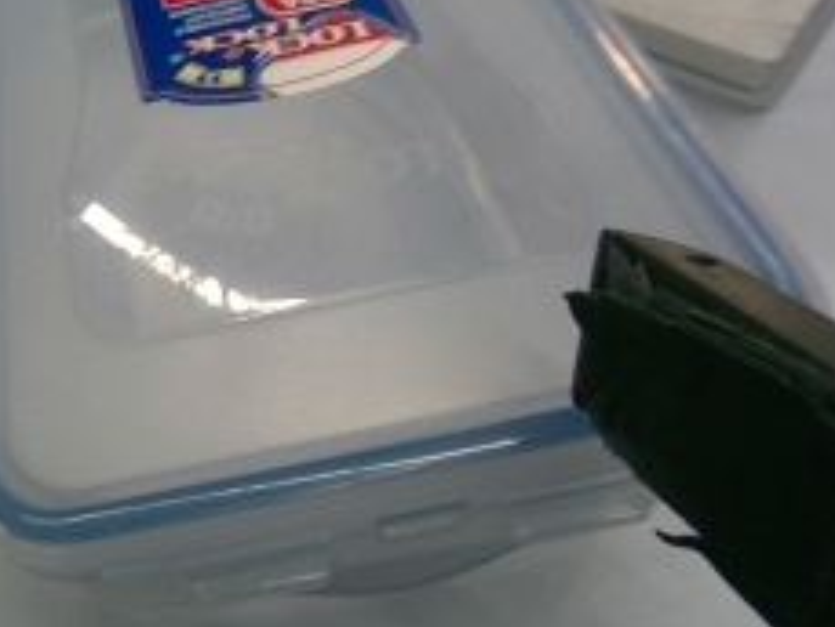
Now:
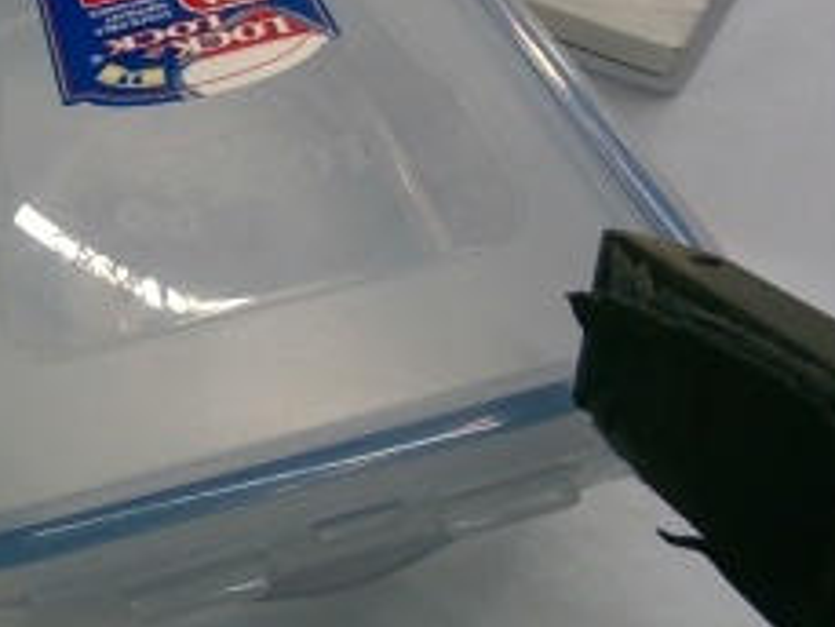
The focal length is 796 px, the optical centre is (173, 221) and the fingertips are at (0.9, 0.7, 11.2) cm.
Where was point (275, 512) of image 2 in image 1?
[330, 507]
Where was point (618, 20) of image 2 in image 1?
[708, 32]
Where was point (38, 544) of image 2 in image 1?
[105, 523]
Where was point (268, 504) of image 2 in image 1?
[323, 500]
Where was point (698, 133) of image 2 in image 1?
[793, 150]
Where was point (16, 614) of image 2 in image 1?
[83, 588]
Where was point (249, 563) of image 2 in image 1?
[310, 554]
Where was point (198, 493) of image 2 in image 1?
[253, 485]
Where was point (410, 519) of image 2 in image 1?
[473, 522]
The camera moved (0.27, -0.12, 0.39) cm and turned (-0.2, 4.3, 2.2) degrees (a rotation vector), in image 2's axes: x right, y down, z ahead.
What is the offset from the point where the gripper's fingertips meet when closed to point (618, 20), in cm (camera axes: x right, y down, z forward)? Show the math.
Same point in image 1: (708, 32)
Lens distortion: small
Corrected for the turn = (708, 32) rotated by (0.2, -4.3, -2.2) degrees = (619, 19)
Parallax in x = 619 - 618 = 1 px, too small to triangulate
Depth ~ 21.7 cm
Right of the camera = (x - centre x) * depth / focal length = (618 - 173) * 21.7 / 796 = 12.1 cm
Down from the camera = (y - centre y) * depth / focal length = (20 - 221) * 21.7 / 796 = -5.5 cm
Offset = (right, down, depth) - fingertips = (12.1, -5.5, 21.7) - (0.9, 0.7, 11.2) = (11.2, -6.2, 10.5) cm
Would the fingertips close on that exact spot? no
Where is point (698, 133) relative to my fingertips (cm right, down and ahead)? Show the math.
Same point in image 1: (793, 150)
Lens distortion: small
Corrected for the turn = (793, 150) rotated by (0.2, -4.3, -2.2) degrees = (699, 130)
Parallax in y = 130 - 133 = -3 px, too small to triangulate
Depth ~ 21.1 cm
Right of the camera ~ 14.1 cm
Down from the camera ~ -2.4 cm
Offset = (right, down, depth) - fingertips = (14.1, -2.4, 21.1) - (0.9, 0.7, 11.2) = (13.2, -3.1, 9.9) cm
Would the fingertips close on that exact spot? no
